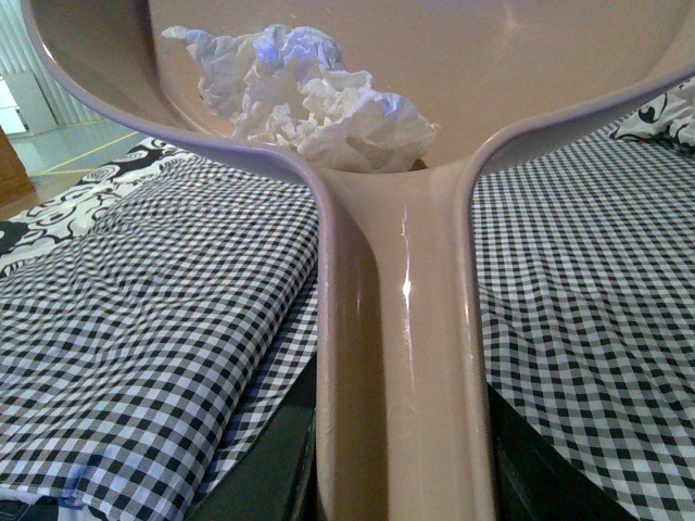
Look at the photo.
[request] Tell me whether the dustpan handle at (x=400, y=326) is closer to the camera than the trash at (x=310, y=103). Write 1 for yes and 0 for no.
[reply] 1
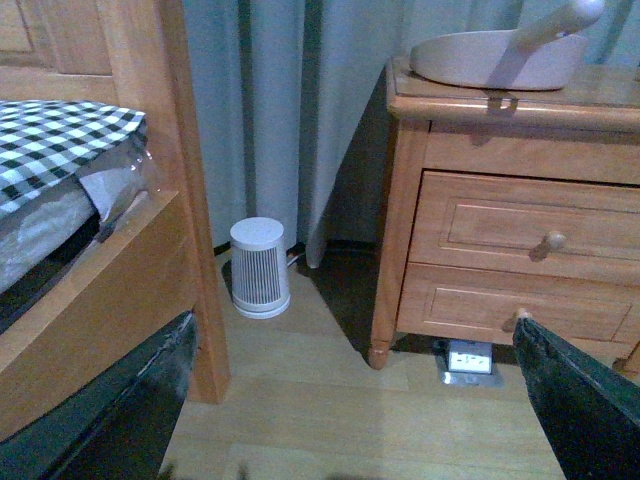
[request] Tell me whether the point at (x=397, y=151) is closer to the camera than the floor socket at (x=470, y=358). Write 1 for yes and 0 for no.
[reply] 1
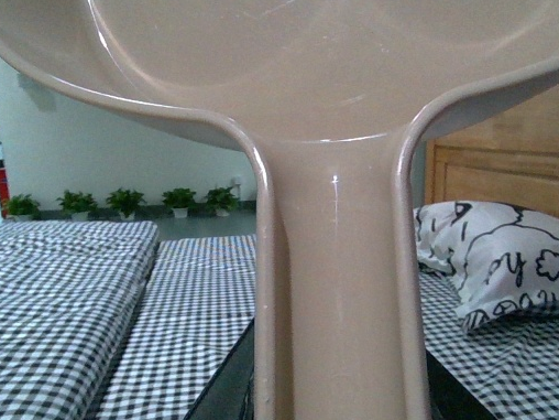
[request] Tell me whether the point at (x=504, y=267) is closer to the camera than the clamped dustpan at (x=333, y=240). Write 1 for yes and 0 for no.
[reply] 0
